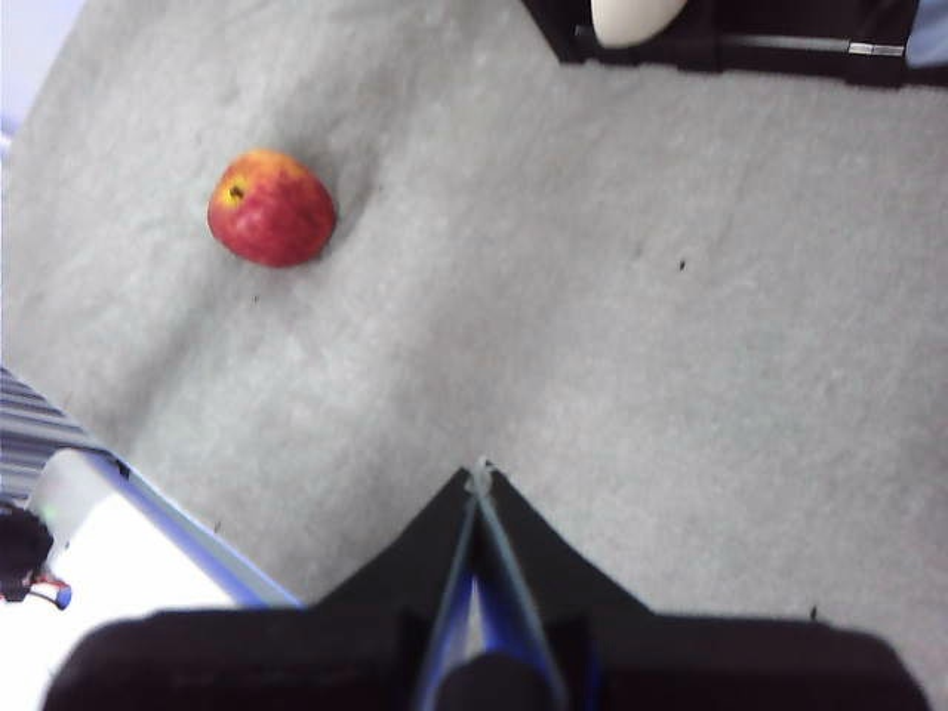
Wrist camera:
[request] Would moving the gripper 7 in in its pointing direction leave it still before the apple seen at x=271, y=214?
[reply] yes
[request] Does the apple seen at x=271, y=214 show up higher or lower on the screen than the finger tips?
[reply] higher
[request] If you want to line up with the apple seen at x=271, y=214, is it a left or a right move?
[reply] left
